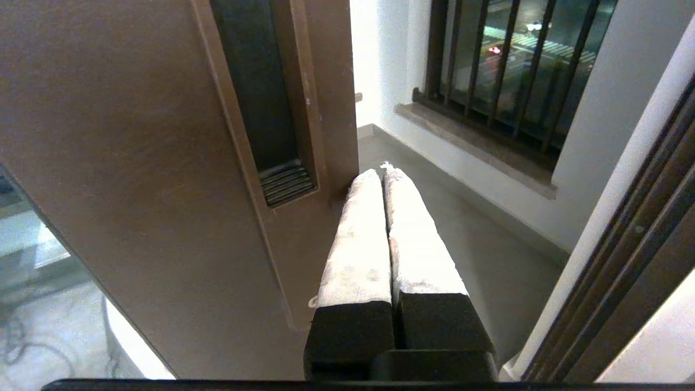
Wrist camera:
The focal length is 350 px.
The camera's distance to point (x=29, y=336) comes out to 48.2 inches.
The camera's distance to point (x=44, y=371) comes out to 44.9 inches.
The camera's distance to point (x=20, y=323) comes out to 49.5 inches.
The camera's distance to point (x=106, y=358) comes out to 45.8 inches.
A straight line from point (x=106, y=358) to point (x=44, y=371) would be 7.6 inches long.
